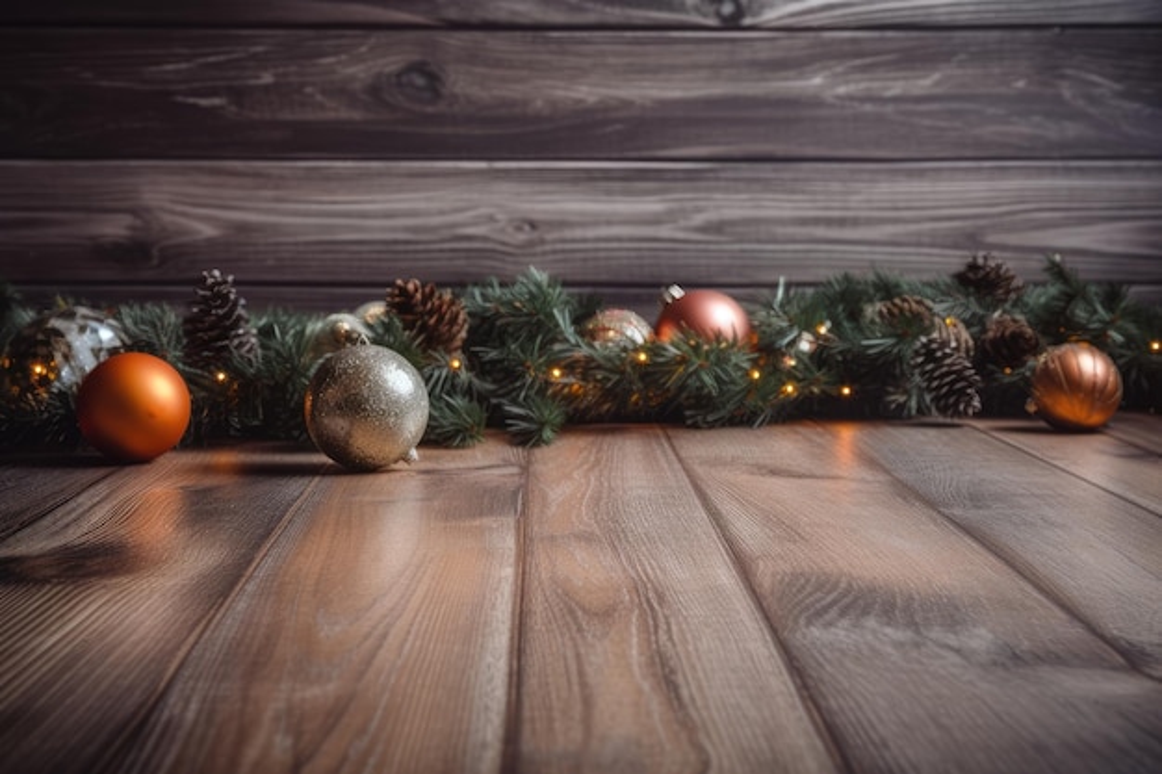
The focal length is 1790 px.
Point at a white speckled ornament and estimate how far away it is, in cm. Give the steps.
Pixel: (366, 407)
Edges: (327, 355), (407, 461)
Apparent size = sqrt((407 - 327)**2 + (461 - 355)**2) = 133 px
True size ~ 7.8 cm
Distance = focal length * true size / apparent size = 1790 * 7.8 / 133 = 105.0 cm
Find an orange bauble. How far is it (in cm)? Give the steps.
Pixel: (132, 407)
Edges: (77, 412), (188, 401)
Apparent size = sqrt((188 - 77)**2 + (412 - 401)**2) = 112 px
True size ~ 6.8 cm
Distance = focal length * true size / apparent size = 1790 * 6.8 / 112 = 108.7 cm
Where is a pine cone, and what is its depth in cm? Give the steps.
Pixel: (218, 325)
Edges: (216, 270), (219, 368)
Apparent size = sqrt((219 - 216)**2 + (368 - 270)**2) = 98 px
True size ~ 6.7 cm
Distance = focal length * true size / apparent size = 1790 * 6.7 / 98 = 122.4 cm
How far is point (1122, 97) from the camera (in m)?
1.541
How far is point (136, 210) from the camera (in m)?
1.536
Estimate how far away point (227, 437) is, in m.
1.226
